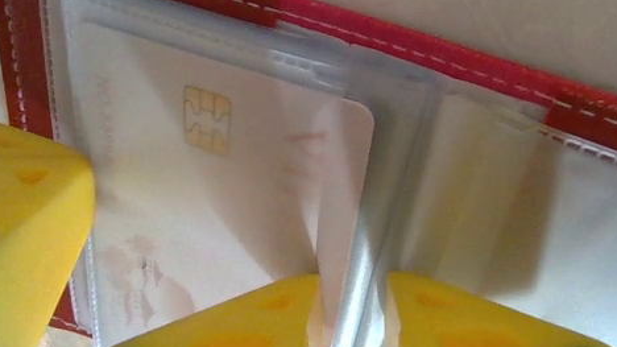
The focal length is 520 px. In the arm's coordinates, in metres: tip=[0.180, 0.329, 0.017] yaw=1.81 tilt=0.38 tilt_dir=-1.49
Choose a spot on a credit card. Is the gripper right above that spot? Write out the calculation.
Credit card: at (348, 181)
Going straight down, the gripper lands at: (352, 298)
Offset right in the image ≈ -0.001 m
Offset up in the image ≈ 0.025 m
Image right, in the arm's axes = (cos(yaw), sin(yaw)) = (cos(1.81), sin(1.81)) = (-0.237, 0.972)
Image up, in the arm's axes = (-sin(yaw), cos(yaw)) = (-0.972, -0.237)
Move = offset right × image right + offset up × image up = -0.001 × (-0.237, 0.972) + 0.025 × (-0.972, -0.237) = (-0.024, -0.007) m
Goal = tip + move = (0.180, 0.329) + (-0.024, -0.007) = (0.156, 0.322) m
Length of the move = √((-0.024)² + (-0.007)²) = 0.025 m
Lined up (within 0.02 m)? 0.025 ≥ 0.02, so no
